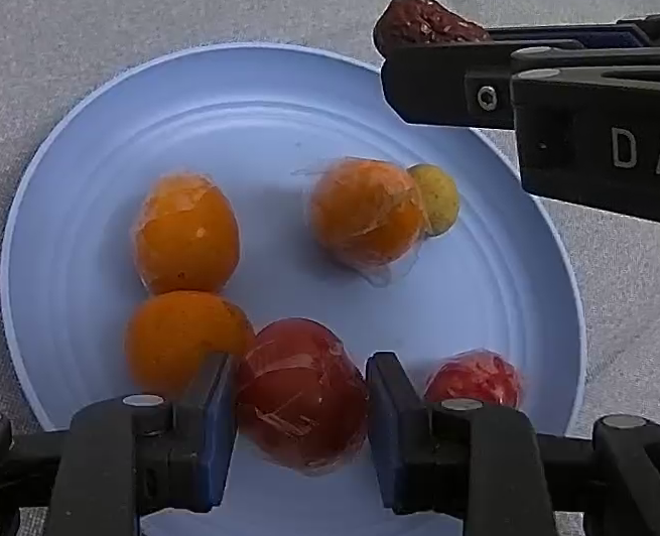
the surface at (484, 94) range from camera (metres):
0.143
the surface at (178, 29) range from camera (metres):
0.298
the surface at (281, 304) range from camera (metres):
0.252
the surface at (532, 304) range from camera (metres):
0.272
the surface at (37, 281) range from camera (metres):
0.215
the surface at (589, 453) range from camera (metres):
0.096
